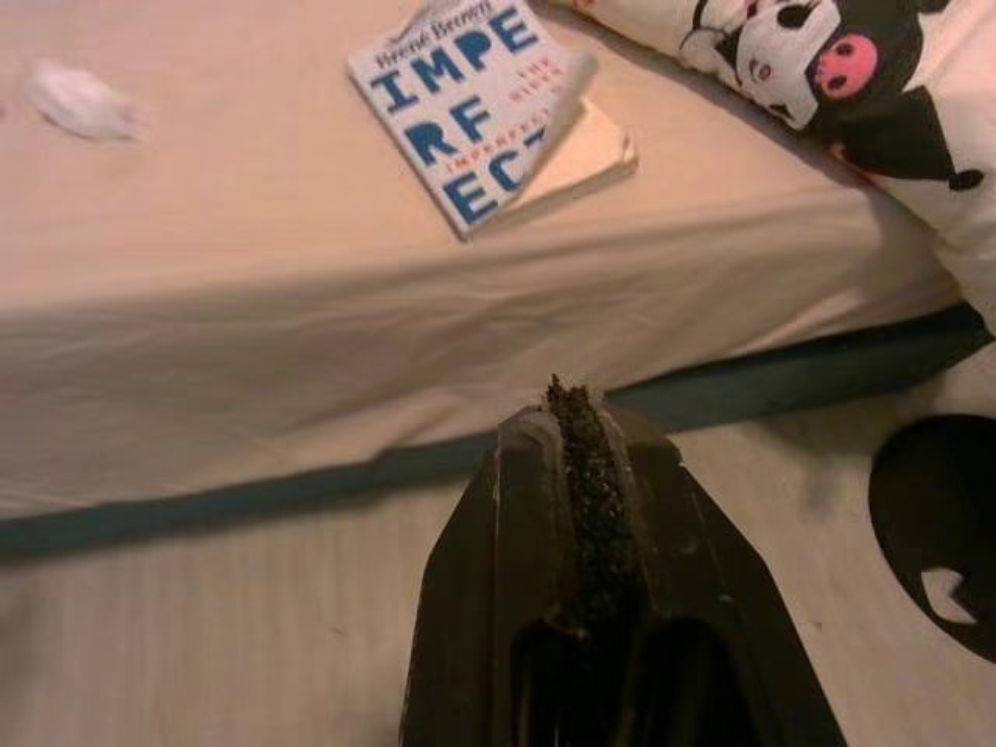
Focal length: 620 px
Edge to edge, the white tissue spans 3.9 cm.
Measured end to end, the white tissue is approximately 7.6 cm.
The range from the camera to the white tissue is 39.5 cm.
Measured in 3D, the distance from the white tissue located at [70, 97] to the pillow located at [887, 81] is 52.5 cm.
